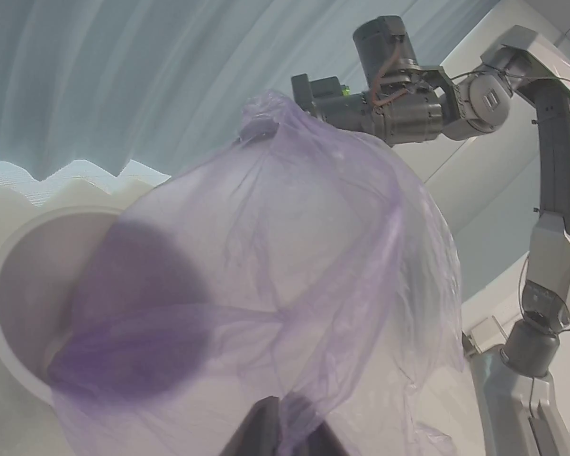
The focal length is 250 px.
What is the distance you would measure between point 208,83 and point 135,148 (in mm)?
284

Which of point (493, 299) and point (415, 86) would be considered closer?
point (415, 86)

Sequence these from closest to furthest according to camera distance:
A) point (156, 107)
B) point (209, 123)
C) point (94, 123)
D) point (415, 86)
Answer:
point (415, 86) → point (94, 123) → point (156, 107) → point (209, 123)

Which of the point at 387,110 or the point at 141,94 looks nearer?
the point at 387,110

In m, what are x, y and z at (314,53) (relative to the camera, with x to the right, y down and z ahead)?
(0.112, -0.652, 0.829)

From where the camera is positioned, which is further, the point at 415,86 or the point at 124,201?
the point at 124,201

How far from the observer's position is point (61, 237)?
215 mm

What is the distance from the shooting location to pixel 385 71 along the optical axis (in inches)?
8.21

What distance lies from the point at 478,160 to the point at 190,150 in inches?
81.46

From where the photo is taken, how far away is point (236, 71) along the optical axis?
2.189 ft

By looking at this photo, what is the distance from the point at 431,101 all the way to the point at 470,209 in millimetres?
2062

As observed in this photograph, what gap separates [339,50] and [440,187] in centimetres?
145.5

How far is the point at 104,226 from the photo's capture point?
0.26 meters

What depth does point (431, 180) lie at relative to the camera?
1.86 meters

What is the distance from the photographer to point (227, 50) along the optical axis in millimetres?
602

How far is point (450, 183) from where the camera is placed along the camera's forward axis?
5.891 feet

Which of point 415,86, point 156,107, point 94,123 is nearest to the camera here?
point 415,86

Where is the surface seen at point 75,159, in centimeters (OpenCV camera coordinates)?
(-55.8, -20.7, 53.3)

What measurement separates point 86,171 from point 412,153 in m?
2.12

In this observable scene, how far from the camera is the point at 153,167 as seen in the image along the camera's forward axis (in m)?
0.74

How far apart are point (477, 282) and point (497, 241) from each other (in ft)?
1.12

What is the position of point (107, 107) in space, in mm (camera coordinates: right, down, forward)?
(-432, -318, 508)

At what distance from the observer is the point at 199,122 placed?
28.17 inches
